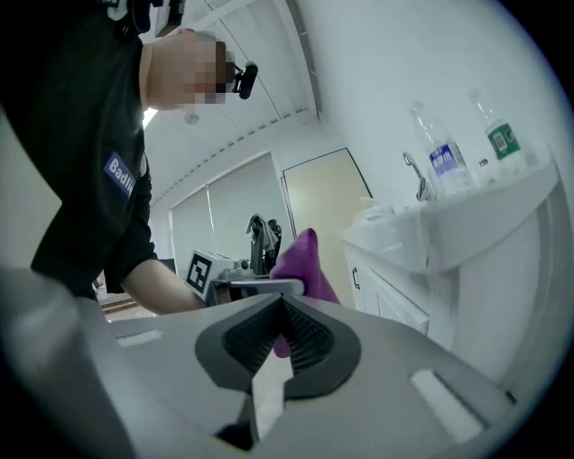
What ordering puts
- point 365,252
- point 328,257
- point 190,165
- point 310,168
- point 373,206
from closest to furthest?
1. point 365,252
2. point 373,206
3. point 328,257
4. point 310,168
5. point 190,165

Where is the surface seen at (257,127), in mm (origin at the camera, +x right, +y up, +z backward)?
(-536, 1853, -2108)

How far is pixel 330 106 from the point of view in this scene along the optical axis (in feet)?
4.46

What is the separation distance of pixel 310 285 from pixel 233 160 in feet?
9.54

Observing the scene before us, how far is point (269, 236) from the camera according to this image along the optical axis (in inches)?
54.02

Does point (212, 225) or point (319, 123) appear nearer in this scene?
point (319, 123)

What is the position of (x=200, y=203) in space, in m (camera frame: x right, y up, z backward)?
(-2.051, 0.615, -2.912)

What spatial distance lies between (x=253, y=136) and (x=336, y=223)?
223.6 centimetres

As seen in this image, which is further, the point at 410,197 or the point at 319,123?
the point at 319,123

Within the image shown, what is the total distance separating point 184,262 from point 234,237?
5.994 ft

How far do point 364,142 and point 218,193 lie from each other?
109.89 inches

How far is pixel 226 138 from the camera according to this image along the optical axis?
2.13 metres

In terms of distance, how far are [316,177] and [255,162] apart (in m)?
1.51

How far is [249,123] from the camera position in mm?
1953

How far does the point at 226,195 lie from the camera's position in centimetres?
268.9

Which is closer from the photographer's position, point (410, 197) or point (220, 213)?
point (410, 197)

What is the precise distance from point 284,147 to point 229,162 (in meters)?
1.17

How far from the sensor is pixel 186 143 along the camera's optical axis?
186.8 centimetres

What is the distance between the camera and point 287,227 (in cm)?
230.6

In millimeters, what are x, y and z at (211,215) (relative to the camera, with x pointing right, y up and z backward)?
(-1664, 313, -2790)

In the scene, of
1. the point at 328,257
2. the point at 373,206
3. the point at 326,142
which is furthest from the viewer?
the point at 326,142

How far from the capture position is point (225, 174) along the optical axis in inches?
105.19

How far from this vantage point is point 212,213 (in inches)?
109.59
